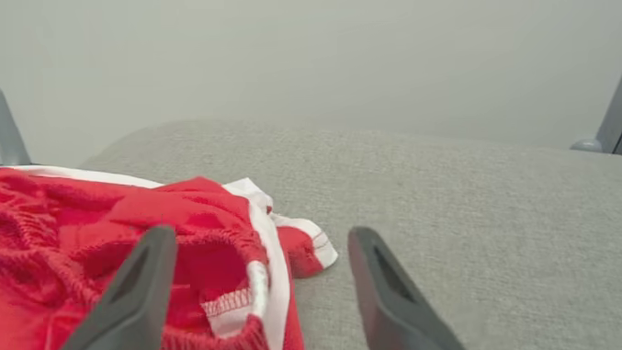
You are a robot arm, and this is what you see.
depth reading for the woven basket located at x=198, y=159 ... not in view
garment (x, y) ... x=39, y=295
lens-to-point x=573, y=239 distance ... 0.255 metres
